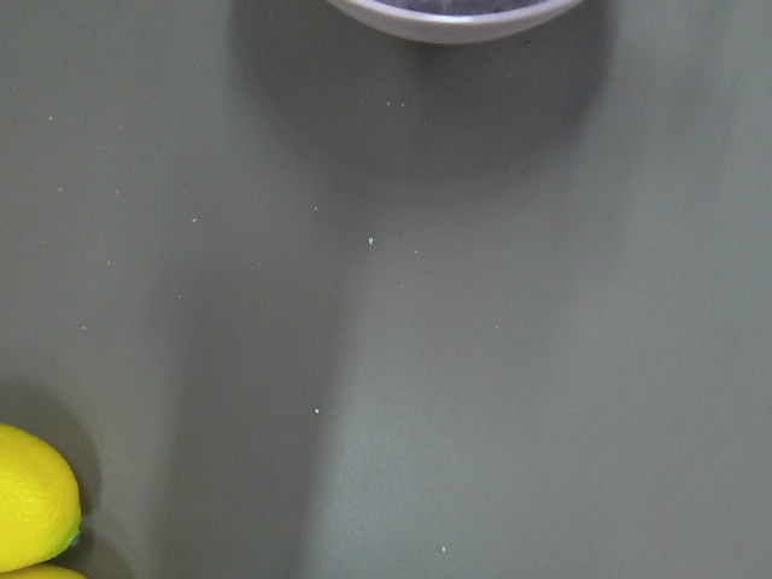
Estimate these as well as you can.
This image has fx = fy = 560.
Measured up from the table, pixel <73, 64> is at 0.0 cm.
